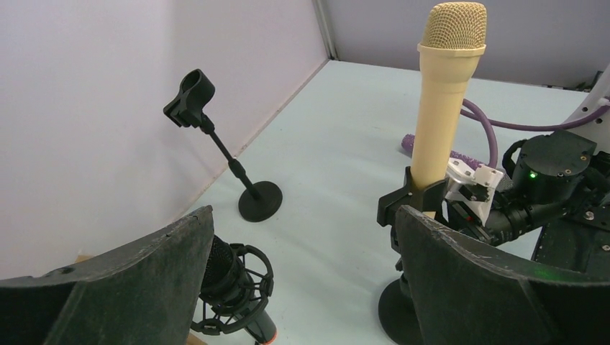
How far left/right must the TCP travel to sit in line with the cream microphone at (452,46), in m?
Right by 0.108 m
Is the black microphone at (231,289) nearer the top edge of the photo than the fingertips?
No
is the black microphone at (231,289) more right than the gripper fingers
No
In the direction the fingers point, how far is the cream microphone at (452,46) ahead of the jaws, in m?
Around 0.134 m
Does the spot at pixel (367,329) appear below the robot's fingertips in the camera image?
Yes
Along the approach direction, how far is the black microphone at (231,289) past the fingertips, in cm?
Around 2.4 cm
